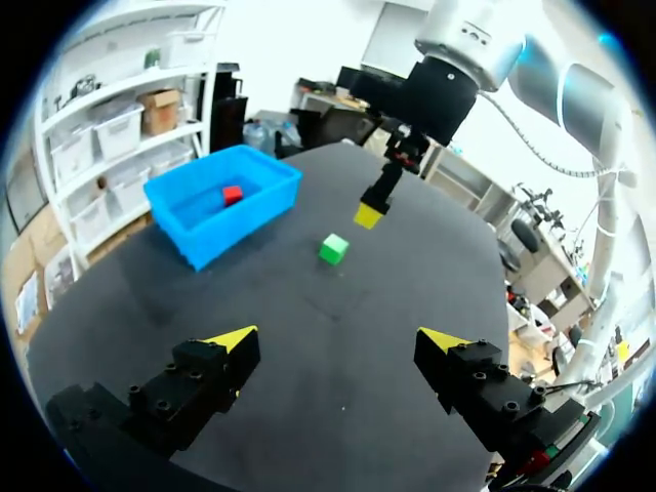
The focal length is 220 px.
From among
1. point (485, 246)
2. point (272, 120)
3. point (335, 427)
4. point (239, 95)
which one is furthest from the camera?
point (272, 120)

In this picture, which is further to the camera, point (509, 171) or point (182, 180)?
point (509, 171)

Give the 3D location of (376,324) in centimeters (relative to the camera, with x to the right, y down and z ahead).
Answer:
(5.3, 9.9, 27.6)

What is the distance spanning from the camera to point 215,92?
3.688 ft

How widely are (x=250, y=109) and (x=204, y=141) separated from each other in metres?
0.888

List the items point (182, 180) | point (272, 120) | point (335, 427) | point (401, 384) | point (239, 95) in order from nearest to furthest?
point (335, 427)
point (401, 384)
point (182, 180)
point (239, 95)
point (272, 120)

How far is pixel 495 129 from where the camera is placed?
184.1 cm

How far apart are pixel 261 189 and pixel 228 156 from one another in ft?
0.326

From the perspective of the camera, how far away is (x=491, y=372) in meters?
0.056

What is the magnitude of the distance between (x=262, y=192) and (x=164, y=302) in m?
0.201

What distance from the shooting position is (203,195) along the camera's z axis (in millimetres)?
341

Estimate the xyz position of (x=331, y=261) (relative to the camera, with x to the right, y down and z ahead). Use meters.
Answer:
(-0.009, 0.017, 0.325)

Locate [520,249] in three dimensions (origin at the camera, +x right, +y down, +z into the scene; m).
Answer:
(1.888, -0.013, 1.645)

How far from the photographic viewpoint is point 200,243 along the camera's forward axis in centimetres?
22.5

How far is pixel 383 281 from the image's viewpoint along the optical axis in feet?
1.101

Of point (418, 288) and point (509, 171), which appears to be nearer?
point (418, 288)

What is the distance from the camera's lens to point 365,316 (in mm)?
281

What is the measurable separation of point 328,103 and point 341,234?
8.589 ft

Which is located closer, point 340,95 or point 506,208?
point 506,208

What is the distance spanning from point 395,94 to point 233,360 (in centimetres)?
21.9

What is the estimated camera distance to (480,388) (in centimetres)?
4.9

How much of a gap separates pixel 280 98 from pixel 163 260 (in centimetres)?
243.1

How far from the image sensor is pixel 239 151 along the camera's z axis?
0.372 meters
